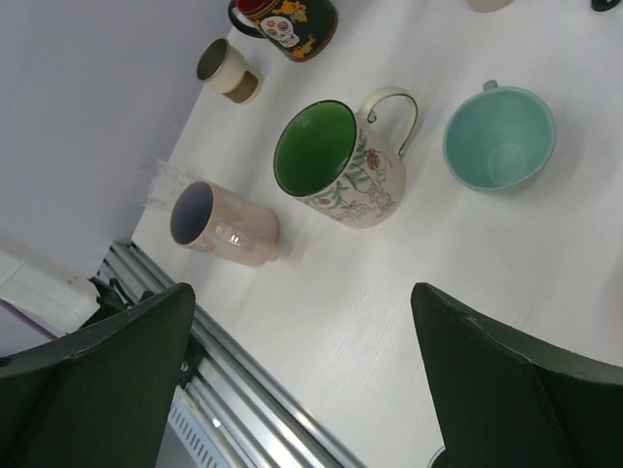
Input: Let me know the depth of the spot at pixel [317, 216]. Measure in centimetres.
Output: The camera is 48.8 centimetres from the spot at pixel [317, 216].
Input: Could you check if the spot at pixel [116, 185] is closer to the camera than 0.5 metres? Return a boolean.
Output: False
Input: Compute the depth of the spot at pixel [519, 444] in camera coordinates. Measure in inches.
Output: I'd estimate 2.9 inches.
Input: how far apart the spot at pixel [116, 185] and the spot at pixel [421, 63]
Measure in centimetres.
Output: 62.2 centimetres
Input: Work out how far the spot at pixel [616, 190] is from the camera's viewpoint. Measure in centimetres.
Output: About 30.6 centimetres.
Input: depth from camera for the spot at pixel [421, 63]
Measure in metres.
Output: 0.455 metres from the camera.
